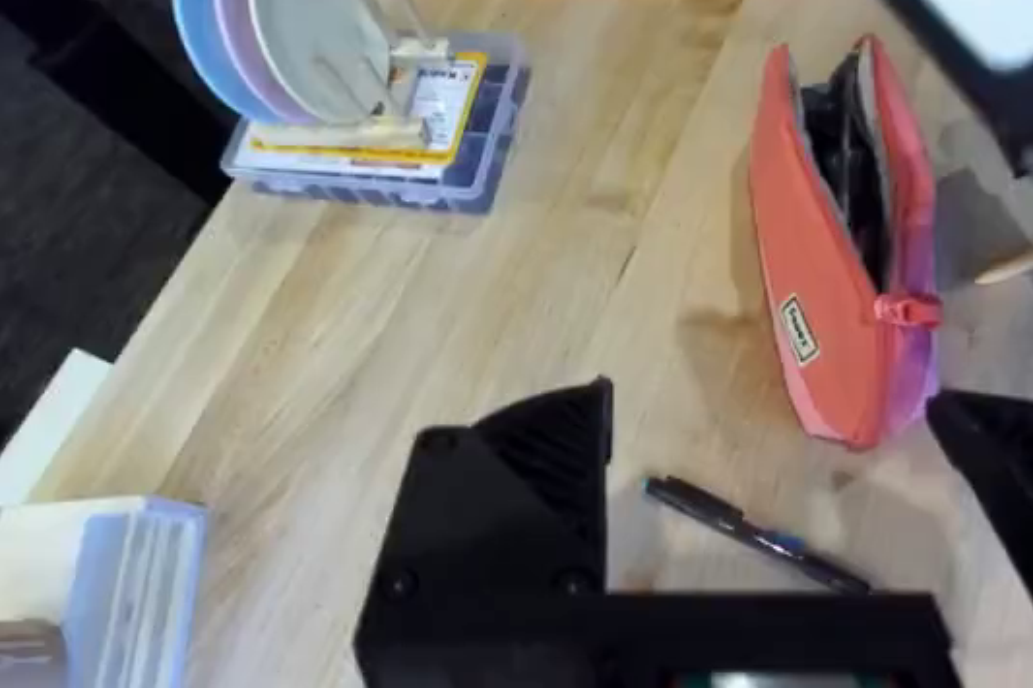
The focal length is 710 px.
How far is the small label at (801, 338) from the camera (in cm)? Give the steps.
Real size ≈ 3.5 cm
Endpoints: (786, 302), (810, 359)
Size in pixels = √((810 − 786)² + (359 − 302)²) = 62 px
Depth = focal length × real size ÷ size in pixels = 710 × 3.5 ÷ 62 = 40.1 cm
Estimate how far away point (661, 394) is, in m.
0.425
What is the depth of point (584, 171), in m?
0.493
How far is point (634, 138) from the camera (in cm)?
49.7
